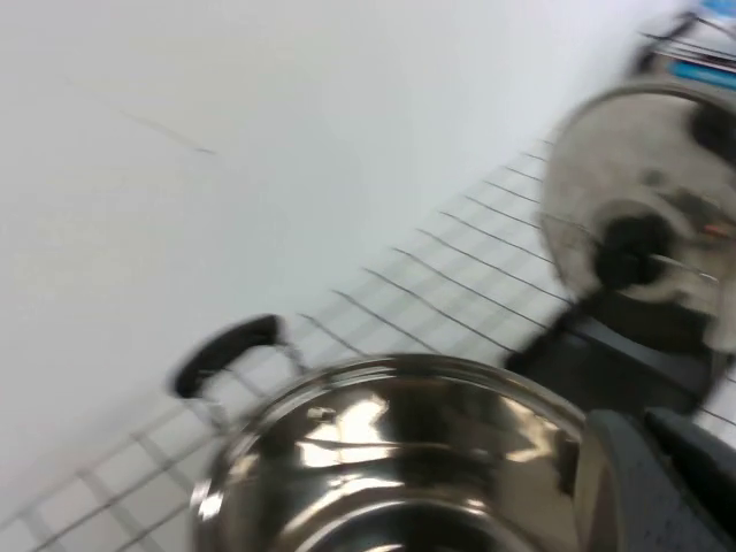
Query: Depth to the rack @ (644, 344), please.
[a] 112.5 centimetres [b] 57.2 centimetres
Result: b
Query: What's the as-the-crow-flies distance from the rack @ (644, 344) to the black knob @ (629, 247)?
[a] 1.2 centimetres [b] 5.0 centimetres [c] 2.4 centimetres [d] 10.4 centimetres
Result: d
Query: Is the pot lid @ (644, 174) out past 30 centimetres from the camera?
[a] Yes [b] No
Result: a
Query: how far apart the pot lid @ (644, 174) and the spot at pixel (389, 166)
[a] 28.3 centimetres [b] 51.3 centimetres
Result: a
